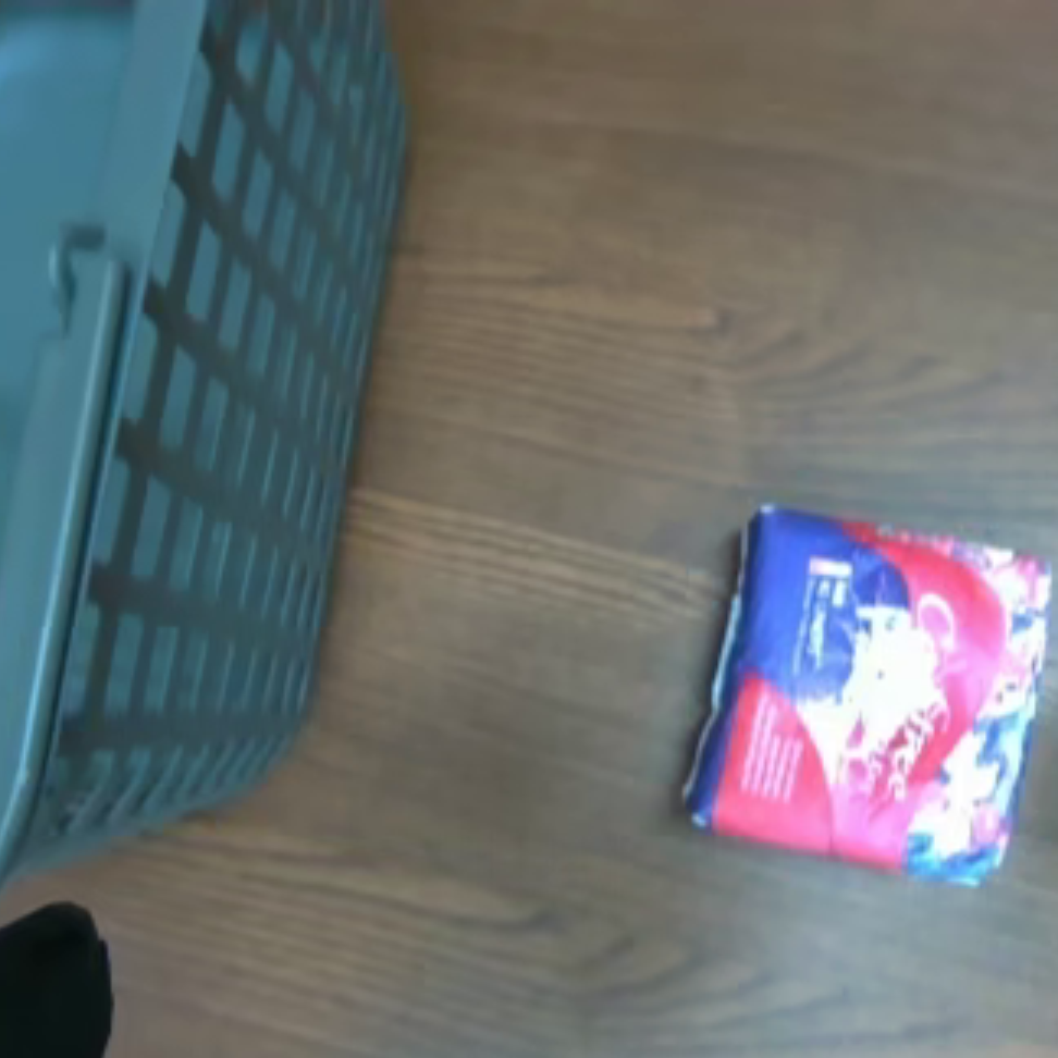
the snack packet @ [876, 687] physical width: 4.8 in.
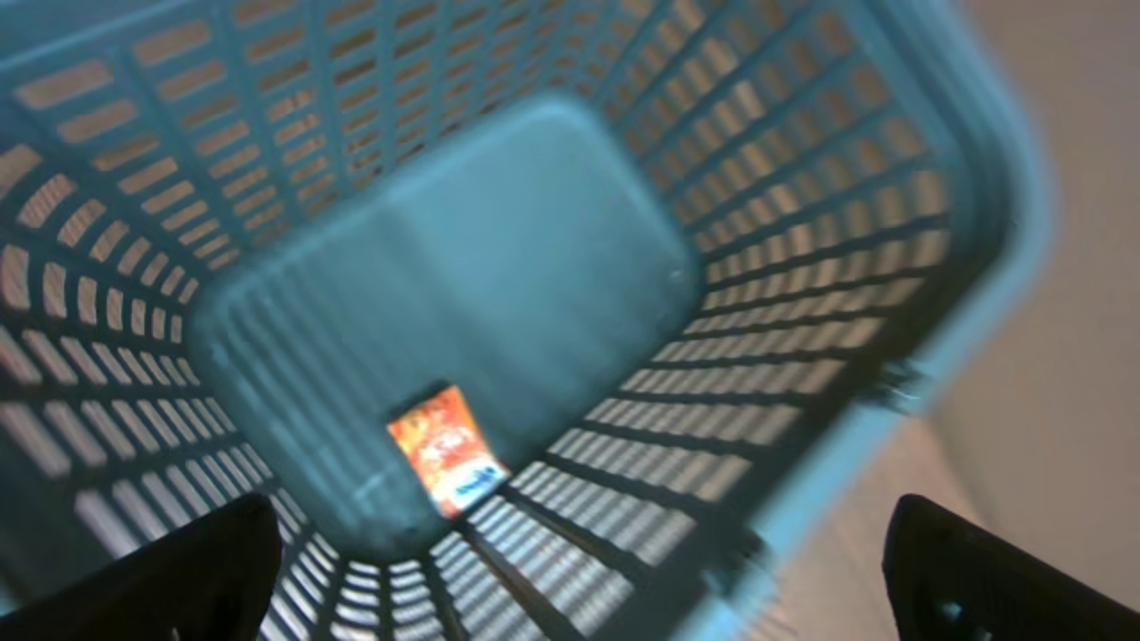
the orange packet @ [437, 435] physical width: 1.9 in.
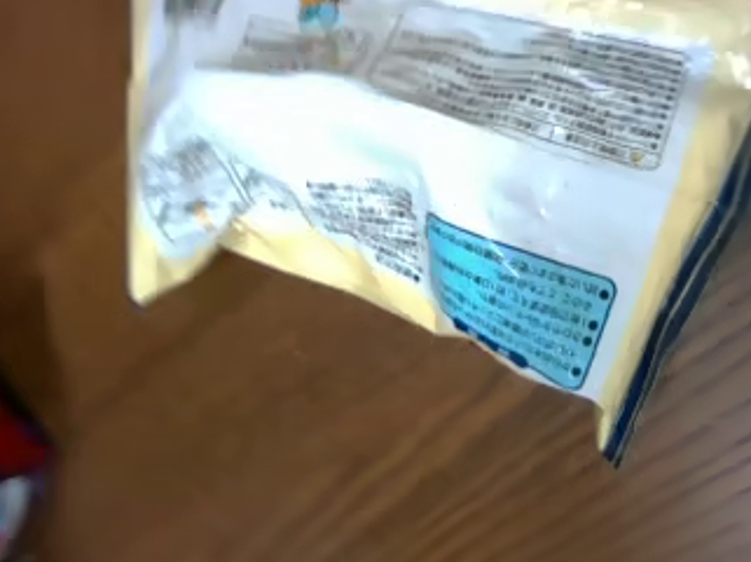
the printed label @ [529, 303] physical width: 1.2 in.
